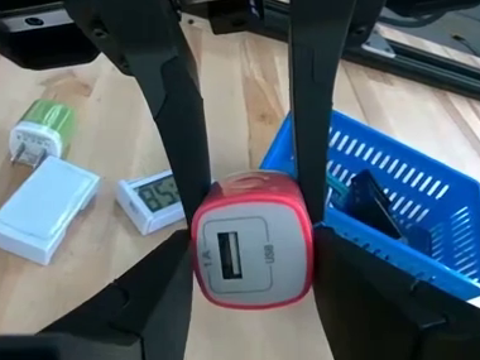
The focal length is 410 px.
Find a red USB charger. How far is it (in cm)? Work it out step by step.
Pixel: (250, 257)
Edges: (247, 171), (257, 309)
Size in pixels = √((257 − 247)² + (309 − 171)²) = 138 px
Physical size ≈ 3.6 cm
Distance from the camera = focal length × physical size / size in pixels = 410 × 3.6 / 138 = 10.7 cm
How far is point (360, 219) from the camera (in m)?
0.280
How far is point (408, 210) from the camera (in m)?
0.326
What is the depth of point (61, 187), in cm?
23.8
